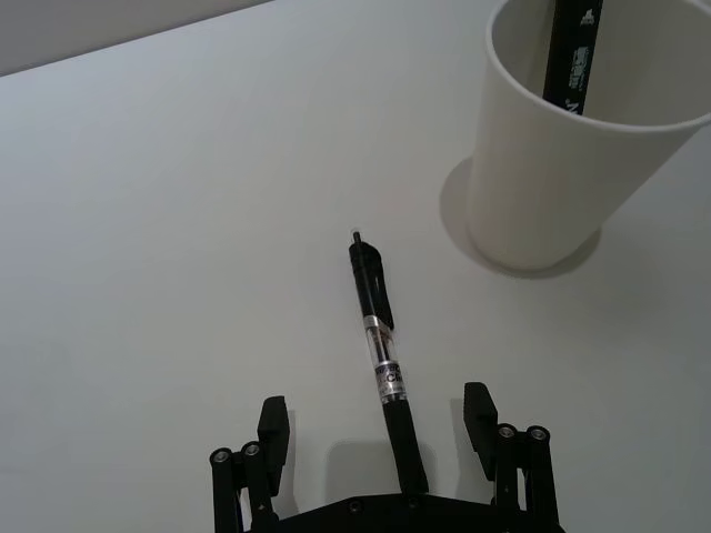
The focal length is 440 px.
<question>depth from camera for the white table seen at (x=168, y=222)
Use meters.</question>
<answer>0.262</answer>
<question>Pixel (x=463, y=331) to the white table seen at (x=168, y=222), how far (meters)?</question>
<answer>0.182</answer>
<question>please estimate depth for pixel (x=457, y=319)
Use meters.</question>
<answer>0.225</answer>
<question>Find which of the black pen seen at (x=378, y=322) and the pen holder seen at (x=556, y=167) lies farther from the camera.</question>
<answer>black pen</answer>
